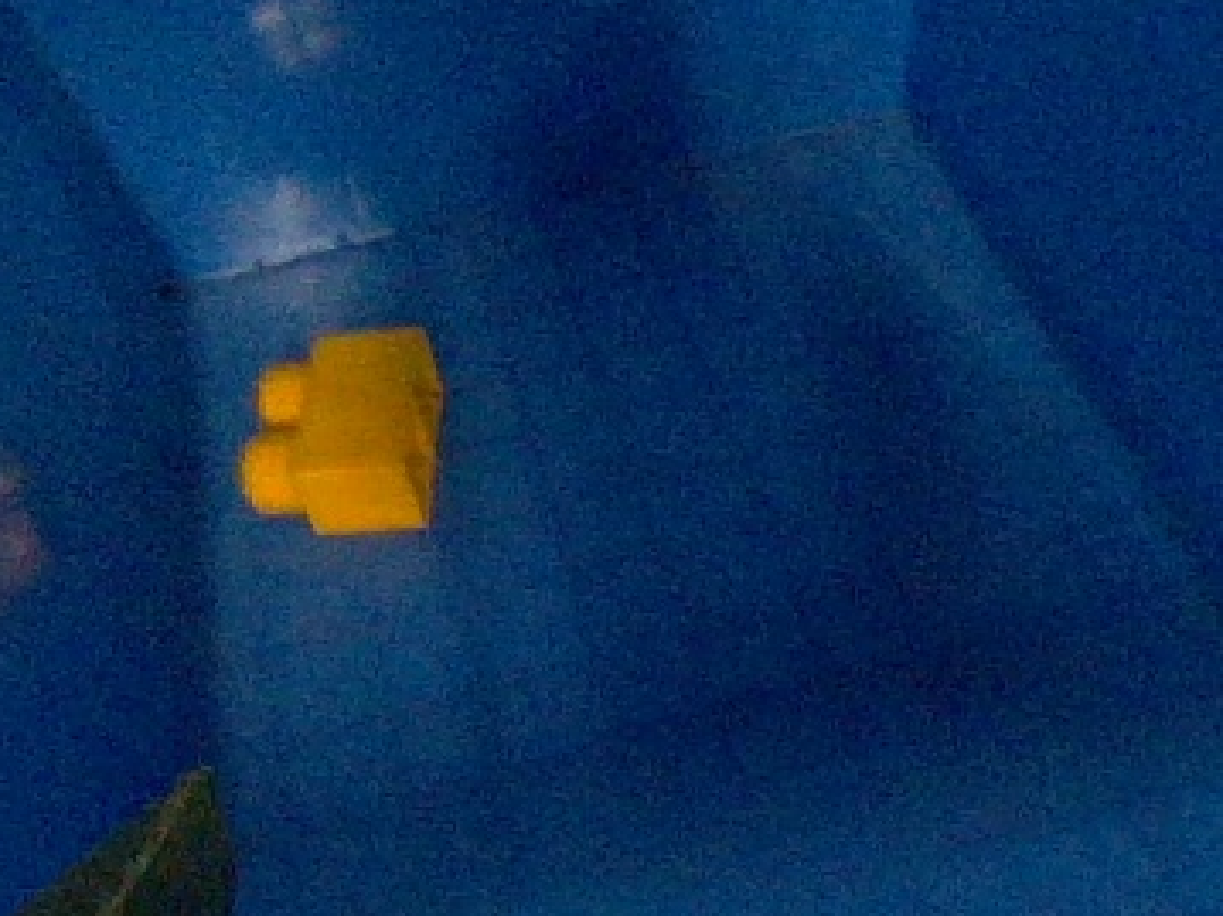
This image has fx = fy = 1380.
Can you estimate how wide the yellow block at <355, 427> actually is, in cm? That'd be about 5.9 cm.
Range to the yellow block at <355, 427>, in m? It's roughly 0.441 m from the lens.
